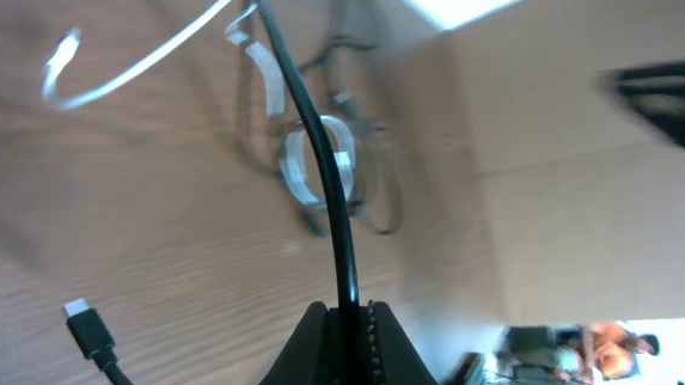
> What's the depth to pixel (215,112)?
33.9 centimetres, roughly.
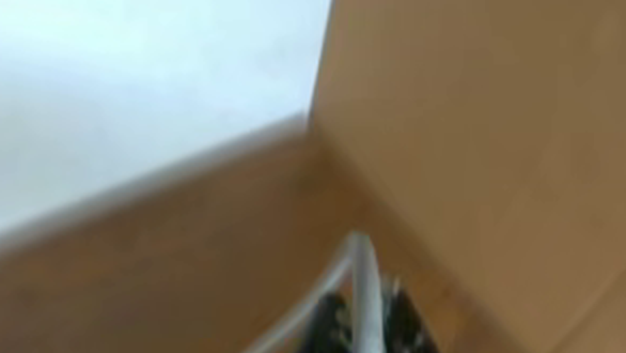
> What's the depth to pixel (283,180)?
84.9 centimetres, roughly.
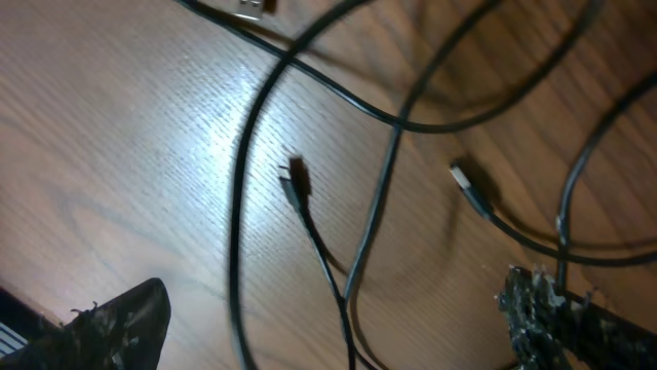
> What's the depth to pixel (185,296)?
27.8 centimetres, roughly.
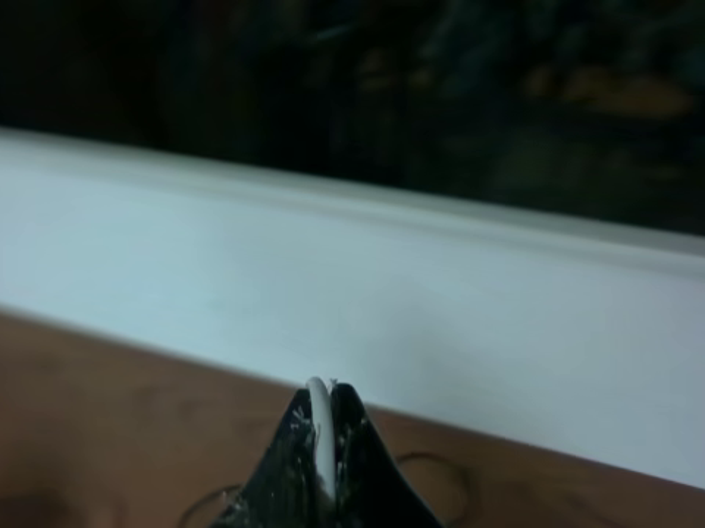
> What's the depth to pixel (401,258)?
65.6 centimetres, roughly.
